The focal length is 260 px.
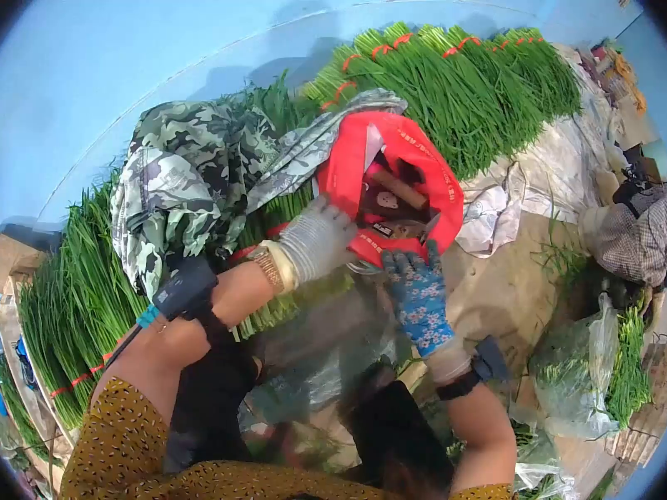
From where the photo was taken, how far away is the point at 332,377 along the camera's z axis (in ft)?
2.168

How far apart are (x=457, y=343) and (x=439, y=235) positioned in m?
0.158

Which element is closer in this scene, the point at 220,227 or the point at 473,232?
the point at 220,227

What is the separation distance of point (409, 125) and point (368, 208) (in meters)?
0.180

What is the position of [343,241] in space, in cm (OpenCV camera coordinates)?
(1.4, -1.2, 36.0)

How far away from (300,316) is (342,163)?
443 mm

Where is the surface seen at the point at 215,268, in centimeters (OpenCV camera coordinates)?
(-18.9, 2.9, 38.2)

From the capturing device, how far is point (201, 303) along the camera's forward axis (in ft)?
0.763

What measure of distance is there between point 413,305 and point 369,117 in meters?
0.313

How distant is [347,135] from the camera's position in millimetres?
407

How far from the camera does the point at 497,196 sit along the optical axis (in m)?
0.719

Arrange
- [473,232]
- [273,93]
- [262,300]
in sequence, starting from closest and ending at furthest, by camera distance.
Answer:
[262,300] → [273,93] → [473,232]

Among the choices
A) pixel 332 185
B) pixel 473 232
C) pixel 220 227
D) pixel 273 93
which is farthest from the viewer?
pixel 473 232

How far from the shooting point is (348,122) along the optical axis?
398mm

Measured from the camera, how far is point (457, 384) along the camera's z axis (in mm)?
284

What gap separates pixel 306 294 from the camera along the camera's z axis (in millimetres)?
701

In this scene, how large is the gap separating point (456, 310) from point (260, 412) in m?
0.668

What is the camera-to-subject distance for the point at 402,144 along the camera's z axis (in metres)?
0.416

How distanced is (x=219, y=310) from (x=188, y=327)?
0.040 meters

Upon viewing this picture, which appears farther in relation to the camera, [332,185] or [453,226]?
[332,185]

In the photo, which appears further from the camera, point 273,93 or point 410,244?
point 273,93

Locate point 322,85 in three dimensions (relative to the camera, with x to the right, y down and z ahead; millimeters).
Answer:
(-34, -503, 667)

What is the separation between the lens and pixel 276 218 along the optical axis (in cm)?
42.3
